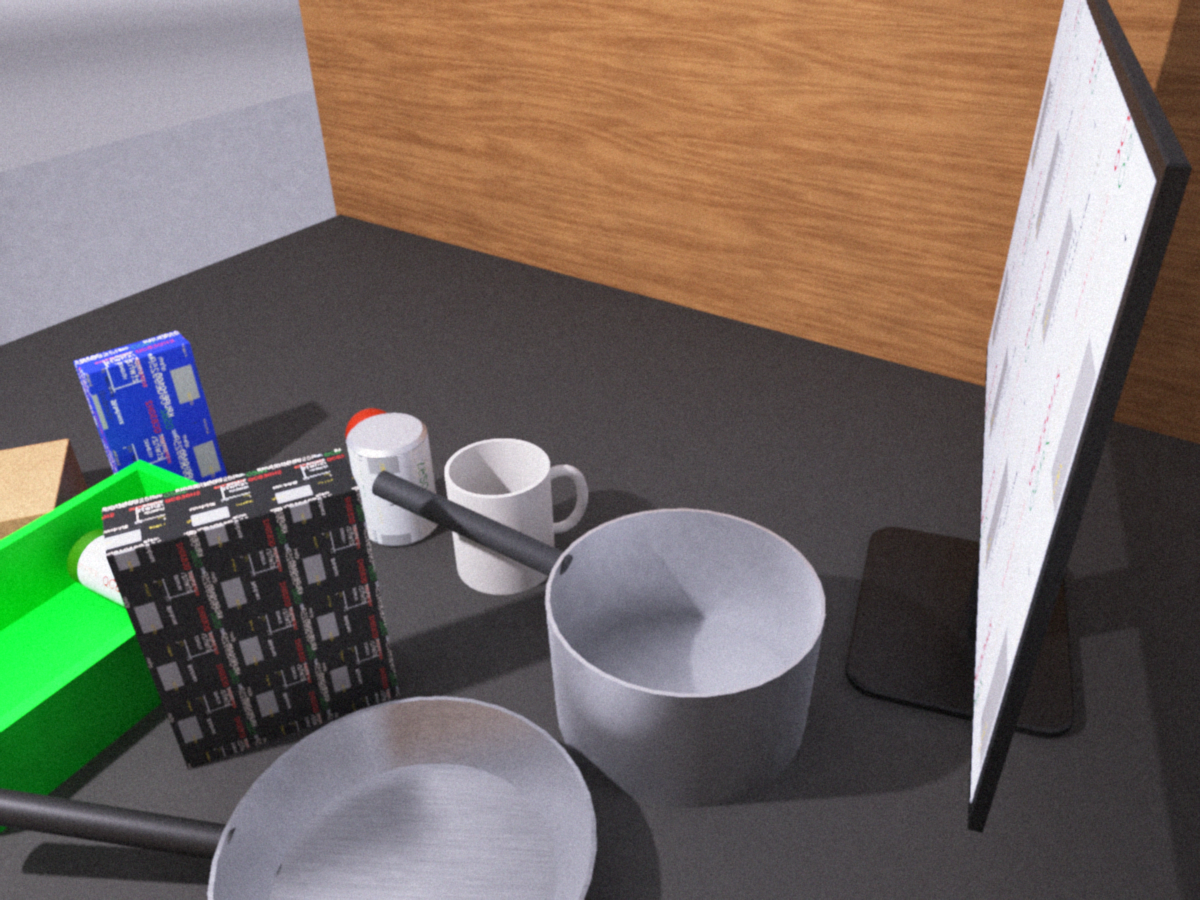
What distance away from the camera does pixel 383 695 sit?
2.508 ft

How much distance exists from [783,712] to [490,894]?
0.23m

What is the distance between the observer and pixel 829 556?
2.971 ft

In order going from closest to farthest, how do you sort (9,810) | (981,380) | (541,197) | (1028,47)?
1. (9,810)
2. (1028,47)
3. (981,380)
4. (541,197)

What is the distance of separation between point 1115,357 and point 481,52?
1191 millimetres

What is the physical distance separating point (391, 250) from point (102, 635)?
34.98 inches

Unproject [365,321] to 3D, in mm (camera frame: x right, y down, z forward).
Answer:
(-327, -179, 1352)

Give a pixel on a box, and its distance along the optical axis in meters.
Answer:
(153, 408), 0.931 meters

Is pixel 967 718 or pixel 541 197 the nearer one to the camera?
pixel 967 718

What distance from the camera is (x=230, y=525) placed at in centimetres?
63.2

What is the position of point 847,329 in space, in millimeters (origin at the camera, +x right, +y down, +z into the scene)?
(316, -154, 1237)

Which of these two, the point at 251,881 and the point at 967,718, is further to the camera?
the point at 967,718

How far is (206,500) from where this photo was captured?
0.65 meters

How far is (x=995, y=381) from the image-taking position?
833 mm

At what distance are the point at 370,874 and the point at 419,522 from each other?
0.35 metres

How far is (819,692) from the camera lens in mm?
766

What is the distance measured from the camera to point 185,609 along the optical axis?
0.65 m

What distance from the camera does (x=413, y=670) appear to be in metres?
0.80
